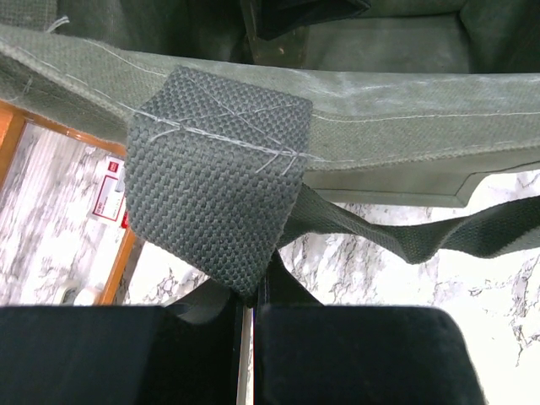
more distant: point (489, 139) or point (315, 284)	point (315, 284)
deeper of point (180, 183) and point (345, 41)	point (345, 41)
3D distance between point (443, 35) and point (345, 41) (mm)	99
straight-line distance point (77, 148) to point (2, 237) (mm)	131
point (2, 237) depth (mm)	370
